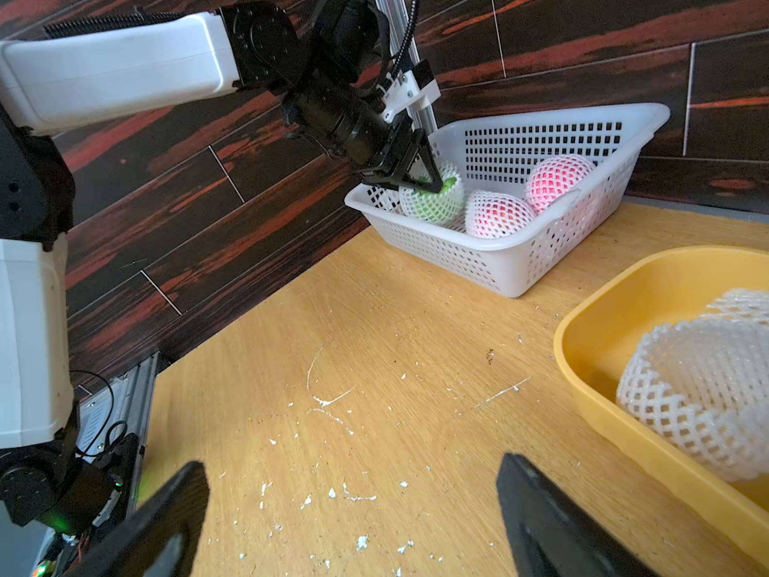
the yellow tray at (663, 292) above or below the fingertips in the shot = above
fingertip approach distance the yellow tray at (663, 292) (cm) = 18
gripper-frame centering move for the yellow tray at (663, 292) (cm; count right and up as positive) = 26, -4
